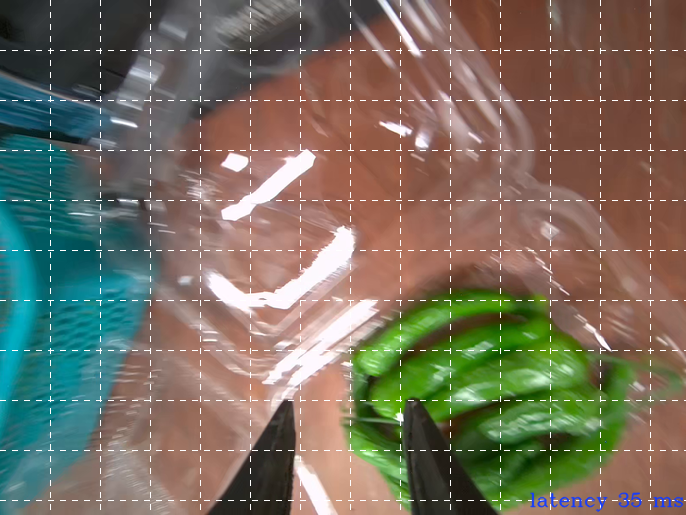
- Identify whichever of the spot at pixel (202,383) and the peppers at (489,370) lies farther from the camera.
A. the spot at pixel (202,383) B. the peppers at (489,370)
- A. the spot at pixel (202,383)
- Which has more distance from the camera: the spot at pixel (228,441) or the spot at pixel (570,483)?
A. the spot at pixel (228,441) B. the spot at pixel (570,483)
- A. the spot at pixel (228,441)
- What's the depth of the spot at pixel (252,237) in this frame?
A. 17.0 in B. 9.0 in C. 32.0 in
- B. 9.0 in
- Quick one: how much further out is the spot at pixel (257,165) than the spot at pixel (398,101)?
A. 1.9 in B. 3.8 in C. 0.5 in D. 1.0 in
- A. 1.9 in
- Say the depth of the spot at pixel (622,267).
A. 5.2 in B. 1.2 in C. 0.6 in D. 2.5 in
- A. 5.2 in
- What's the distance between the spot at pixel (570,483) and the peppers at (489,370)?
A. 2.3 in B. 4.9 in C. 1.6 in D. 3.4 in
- A. 2.3 in
